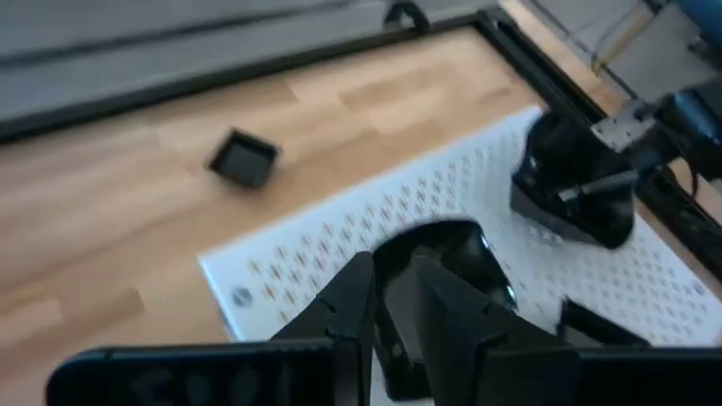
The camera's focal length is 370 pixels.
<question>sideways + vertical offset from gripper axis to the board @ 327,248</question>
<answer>0.032 m left; 0.043 m down</answer>
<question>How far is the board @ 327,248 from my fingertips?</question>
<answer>0.114 m</answer>
